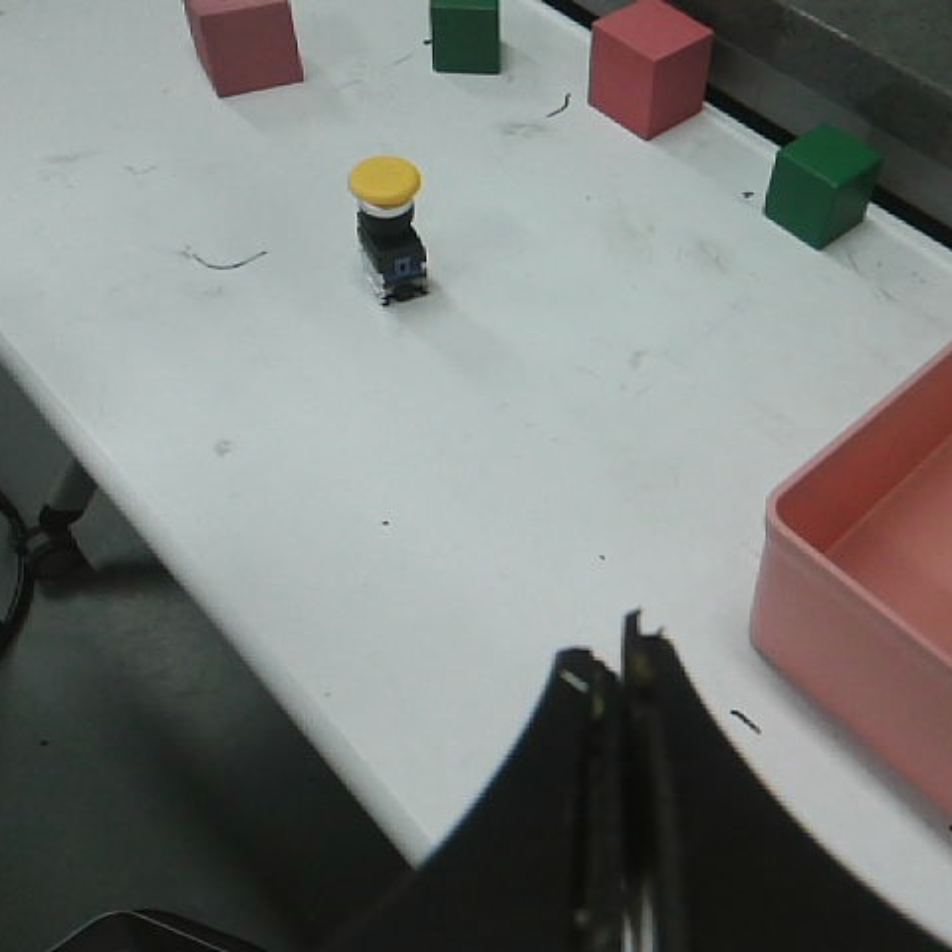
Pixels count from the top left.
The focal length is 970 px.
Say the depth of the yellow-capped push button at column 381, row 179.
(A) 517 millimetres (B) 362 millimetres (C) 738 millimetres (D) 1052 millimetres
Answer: A
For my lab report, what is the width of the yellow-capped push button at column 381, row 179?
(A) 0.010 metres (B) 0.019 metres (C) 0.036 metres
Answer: C
